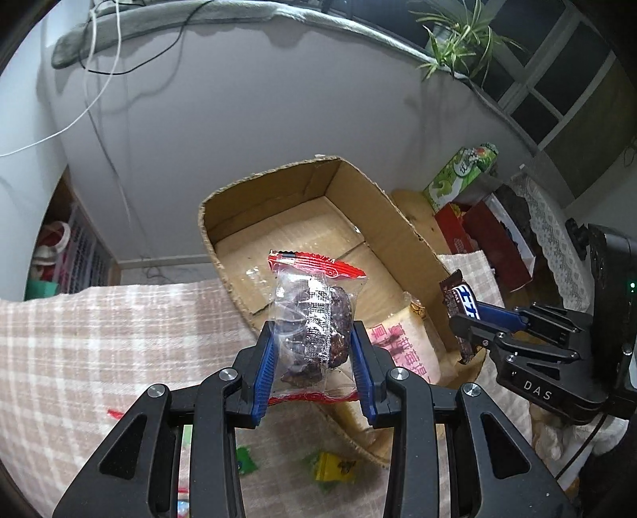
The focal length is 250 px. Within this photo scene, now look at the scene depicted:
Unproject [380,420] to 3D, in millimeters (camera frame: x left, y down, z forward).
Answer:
(-21, 49, 63)

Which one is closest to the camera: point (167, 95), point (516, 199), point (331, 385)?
point (331, 385)

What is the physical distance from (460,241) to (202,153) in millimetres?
769

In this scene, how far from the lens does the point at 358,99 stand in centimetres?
44.1

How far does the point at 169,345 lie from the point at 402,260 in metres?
0.240

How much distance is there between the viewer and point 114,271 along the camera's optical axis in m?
0.692

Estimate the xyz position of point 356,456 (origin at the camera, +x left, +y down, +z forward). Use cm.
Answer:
(-3.7, 17.1, 16.7)

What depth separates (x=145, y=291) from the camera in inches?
7.17

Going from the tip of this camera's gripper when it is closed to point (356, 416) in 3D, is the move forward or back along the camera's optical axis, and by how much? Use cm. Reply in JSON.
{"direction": "forward", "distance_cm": 2.0}

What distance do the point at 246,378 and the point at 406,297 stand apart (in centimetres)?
22.1

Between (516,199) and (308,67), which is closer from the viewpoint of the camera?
(308,67)

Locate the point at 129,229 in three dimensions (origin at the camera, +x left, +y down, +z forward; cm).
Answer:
(57.5, -10.8, 59.6)

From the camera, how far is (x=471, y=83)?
398 millimetres

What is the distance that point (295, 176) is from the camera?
0.228 metres

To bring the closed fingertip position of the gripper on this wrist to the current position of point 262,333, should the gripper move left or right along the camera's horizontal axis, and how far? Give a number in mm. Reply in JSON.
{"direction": "left", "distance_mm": 22}

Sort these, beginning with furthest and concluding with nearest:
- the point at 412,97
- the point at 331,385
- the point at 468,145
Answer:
the point at 468,145 > the point at 412,97 > the point at 331,385

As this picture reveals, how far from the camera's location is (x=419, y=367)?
0.182 m

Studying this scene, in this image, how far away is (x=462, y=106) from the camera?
472mm

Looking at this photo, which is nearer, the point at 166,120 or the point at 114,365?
the point at 114,365

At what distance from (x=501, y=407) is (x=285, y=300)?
0.366 metres

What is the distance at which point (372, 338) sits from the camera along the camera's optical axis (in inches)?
7.27

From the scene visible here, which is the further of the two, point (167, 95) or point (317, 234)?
point (167, 95)

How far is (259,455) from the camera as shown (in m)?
0.150

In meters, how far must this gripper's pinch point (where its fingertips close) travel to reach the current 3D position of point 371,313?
0.122

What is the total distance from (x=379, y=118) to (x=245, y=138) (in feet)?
1.037

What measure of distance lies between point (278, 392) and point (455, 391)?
7.9 cm

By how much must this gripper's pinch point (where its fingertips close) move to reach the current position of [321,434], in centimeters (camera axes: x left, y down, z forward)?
(-0.6, 11.0, 4.3)
